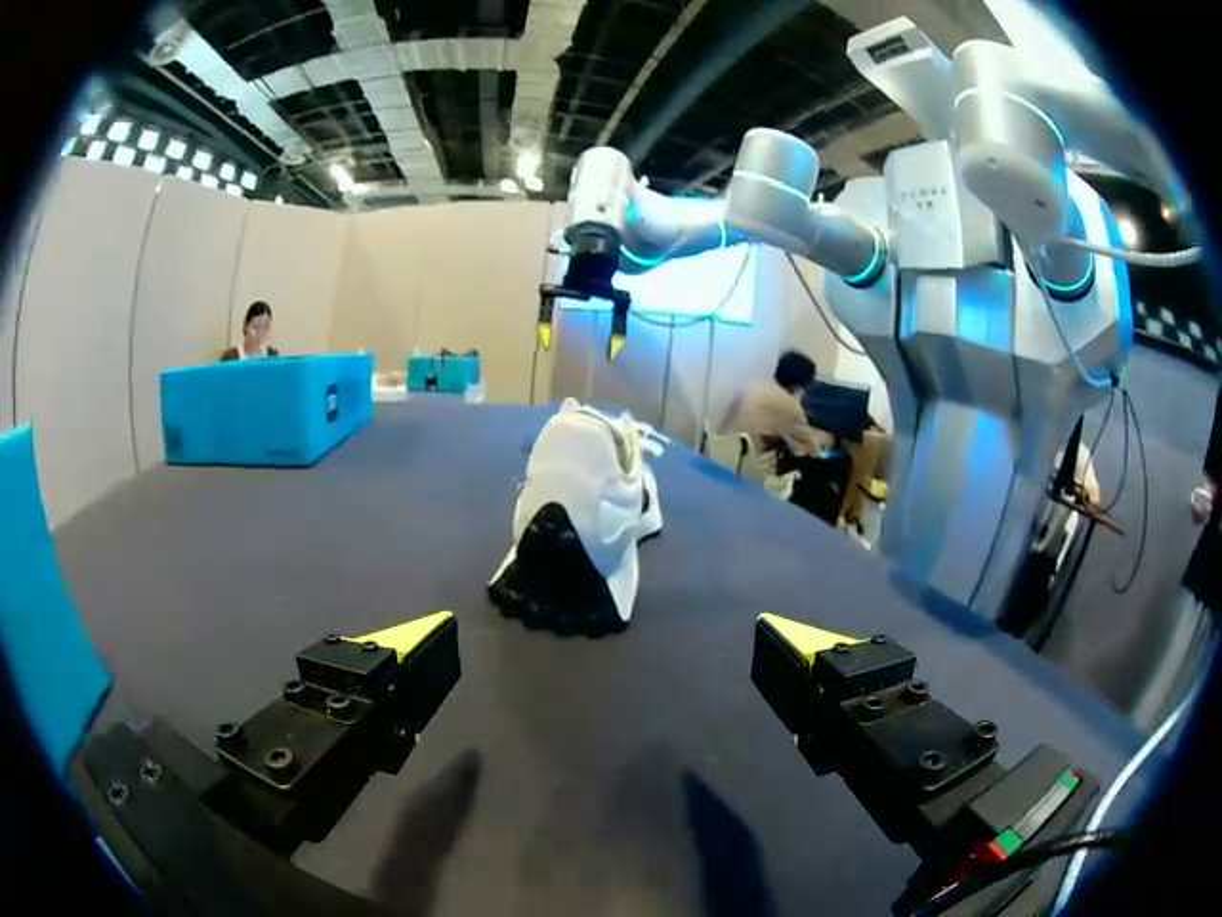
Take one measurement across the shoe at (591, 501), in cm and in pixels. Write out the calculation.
Real size ≈ 13.3 cm
Edge pixels: (551, 629), (619, 416)
Apparent size = √((619 − 551)² + (629 − 416)²) = 224 px
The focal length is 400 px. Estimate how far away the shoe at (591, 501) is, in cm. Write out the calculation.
Depth = focal length × real size / apparent size = 400 × 13.3 / 224 = 23.8 cm
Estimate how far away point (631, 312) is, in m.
2.17
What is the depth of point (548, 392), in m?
2.43
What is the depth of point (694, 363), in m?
2.19
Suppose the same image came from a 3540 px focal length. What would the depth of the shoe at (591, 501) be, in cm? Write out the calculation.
Depth = focal length × real size / apparent size = 3540 × 13.3 / 224 = 210.2 cm
